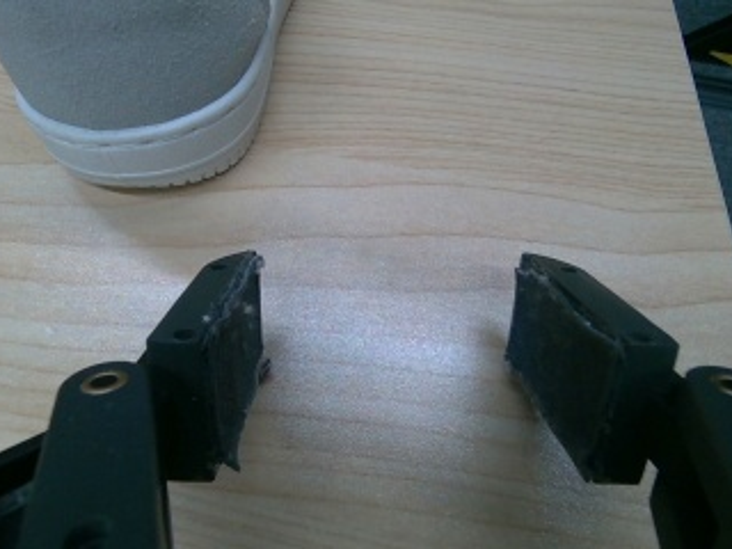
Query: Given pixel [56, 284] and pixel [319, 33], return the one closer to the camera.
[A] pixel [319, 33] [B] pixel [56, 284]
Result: B
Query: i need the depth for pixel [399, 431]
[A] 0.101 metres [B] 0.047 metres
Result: A
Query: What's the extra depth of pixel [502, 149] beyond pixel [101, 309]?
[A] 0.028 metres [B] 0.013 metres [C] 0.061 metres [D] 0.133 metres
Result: A
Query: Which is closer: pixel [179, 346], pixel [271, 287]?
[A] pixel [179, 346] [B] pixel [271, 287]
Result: A
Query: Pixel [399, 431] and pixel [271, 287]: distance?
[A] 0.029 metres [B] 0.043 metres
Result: B
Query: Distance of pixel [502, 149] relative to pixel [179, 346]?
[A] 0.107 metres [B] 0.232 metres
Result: A
